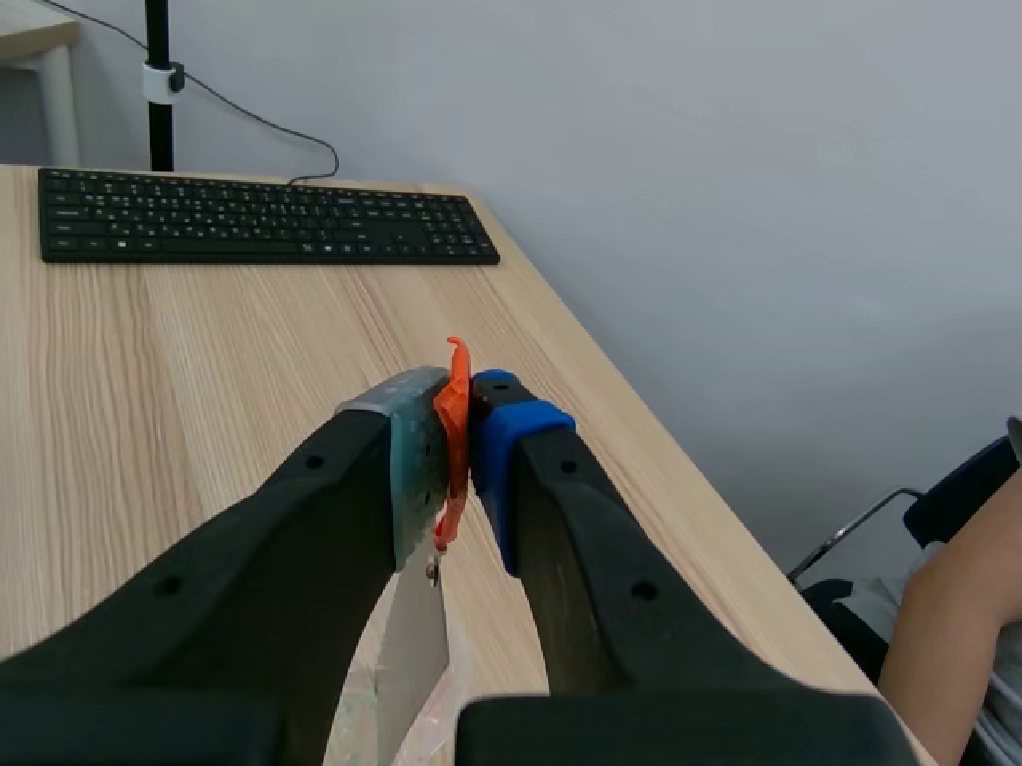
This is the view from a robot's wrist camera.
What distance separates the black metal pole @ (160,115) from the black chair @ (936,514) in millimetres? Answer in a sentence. In the real scene, the black metal pole @ (160,115) and the black chair @ (936,514) are separated by 999 mm, point to point.
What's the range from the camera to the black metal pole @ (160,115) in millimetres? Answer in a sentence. Relative to the camera, the black metal pole @ (160,115) sits at a depth of 615 mm.
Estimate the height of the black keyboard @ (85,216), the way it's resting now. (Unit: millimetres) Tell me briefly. The black keyboard @ (85,216) rises 19 mm from the table.
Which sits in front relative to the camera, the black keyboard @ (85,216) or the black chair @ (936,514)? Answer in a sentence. Comparing how far the black keyboard @ (85,216) and the black chair @ (936,514) are from the camera, the nearer is the black keyboard.
